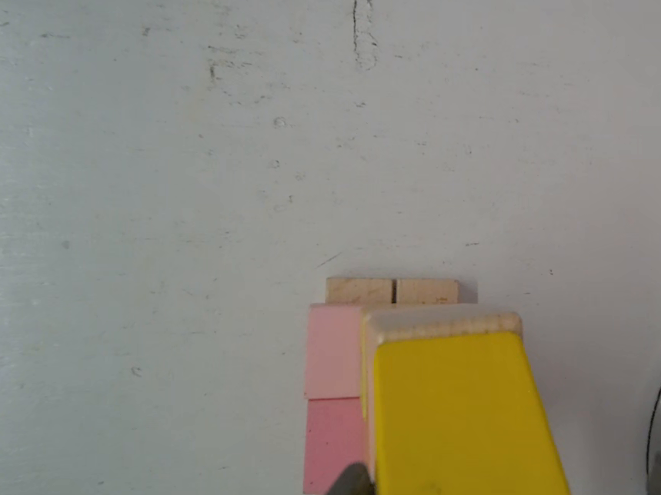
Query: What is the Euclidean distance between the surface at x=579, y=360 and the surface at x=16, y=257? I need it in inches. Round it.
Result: 9 in
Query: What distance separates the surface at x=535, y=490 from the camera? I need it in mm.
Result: 82 mm
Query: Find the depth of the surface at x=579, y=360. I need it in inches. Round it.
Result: 9 in
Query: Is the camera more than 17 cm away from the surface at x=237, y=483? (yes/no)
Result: yes
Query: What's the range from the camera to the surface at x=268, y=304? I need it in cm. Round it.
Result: 22 cm
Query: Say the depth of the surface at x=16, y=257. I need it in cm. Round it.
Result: 23 cm
